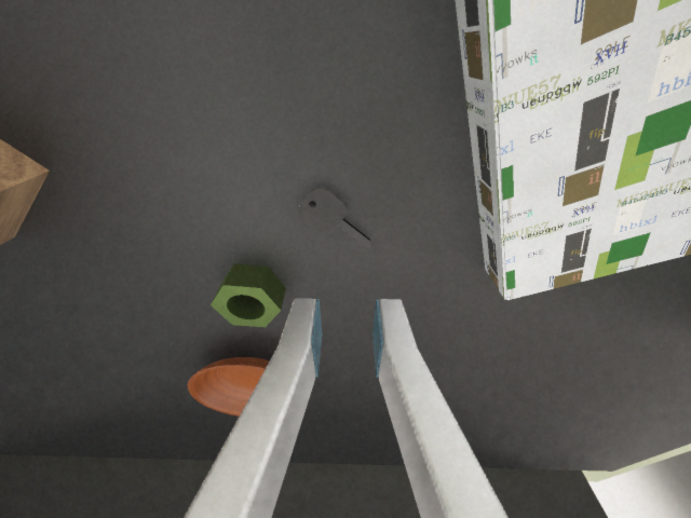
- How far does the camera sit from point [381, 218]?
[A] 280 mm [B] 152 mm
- B
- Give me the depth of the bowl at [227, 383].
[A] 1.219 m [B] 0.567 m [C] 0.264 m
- C
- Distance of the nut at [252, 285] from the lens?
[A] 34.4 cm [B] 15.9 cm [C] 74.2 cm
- B
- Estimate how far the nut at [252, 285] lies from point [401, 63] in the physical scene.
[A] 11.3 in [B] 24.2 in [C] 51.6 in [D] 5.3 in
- D
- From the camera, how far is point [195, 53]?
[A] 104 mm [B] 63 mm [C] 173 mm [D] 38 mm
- A
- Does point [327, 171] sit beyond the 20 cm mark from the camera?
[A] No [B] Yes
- A
